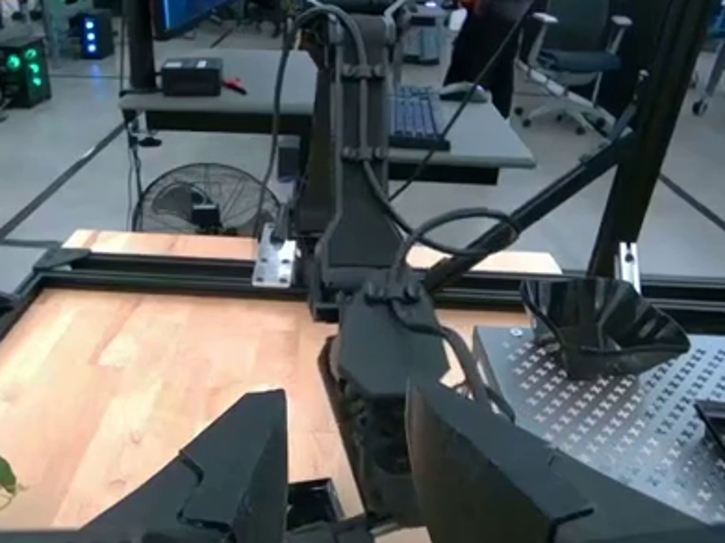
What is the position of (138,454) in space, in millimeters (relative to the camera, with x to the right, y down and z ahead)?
(-211, 172, 534)

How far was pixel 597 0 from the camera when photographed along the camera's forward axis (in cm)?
469.5

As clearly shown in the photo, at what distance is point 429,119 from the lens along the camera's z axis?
1332 mm

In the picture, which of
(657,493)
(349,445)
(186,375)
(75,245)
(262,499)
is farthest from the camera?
(75,245)

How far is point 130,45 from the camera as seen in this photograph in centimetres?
108.0

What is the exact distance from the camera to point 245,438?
7.8 cm

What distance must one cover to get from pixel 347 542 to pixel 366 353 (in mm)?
128

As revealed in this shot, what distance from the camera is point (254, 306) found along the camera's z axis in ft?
2.557

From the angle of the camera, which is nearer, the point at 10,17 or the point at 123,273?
the point at 123,273

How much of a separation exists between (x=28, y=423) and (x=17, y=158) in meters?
3.800

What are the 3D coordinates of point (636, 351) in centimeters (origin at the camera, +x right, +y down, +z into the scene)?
(17.9, 5.3, 41.9)

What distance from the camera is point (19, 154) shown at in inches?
148.39

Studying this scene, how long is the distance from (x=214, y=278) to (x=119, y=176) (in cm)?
303.1

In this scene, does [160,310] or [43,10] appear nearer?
[160,310]

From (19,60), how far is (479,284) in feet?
16.651

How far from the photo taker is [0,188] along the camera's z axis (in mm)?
3254

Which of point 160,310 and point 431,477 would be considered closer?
point 431,477

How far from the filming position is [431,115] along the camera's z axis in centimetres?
134.8

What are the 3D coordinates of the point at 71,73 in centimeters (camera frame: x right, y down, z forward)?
(-288.1, -196.7, 566.0)

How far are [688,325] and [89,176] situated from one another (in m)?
3.429

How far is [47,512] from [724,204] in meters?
3.856

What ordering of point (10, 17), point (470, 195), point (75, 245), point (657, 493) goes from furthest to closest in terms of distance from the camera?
1. point (10, 17)
2. point (470, 195)
3. point (75, 245)
4. point (657, 493)

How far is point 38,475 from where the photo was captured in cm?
49.7
